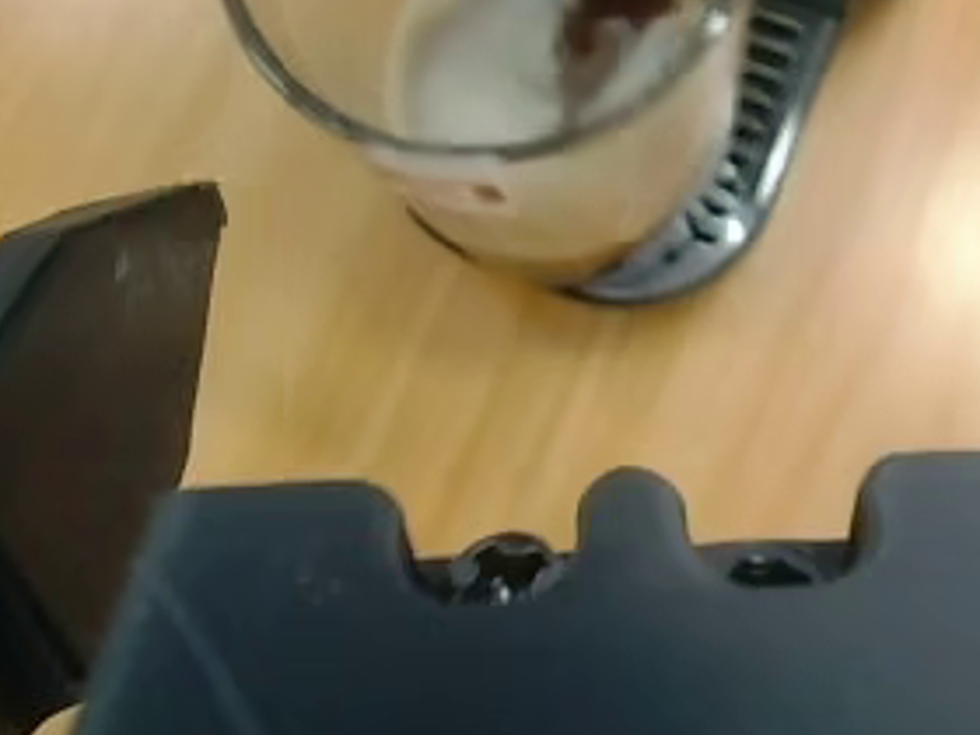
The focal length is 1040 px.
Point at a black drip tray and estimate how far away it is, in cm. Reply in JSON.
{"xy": [785, 47], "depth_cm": 21.1}
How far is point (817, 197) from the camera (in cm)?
23.1
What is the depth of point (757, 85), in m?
0.211
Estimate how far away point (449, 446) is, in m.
0.222
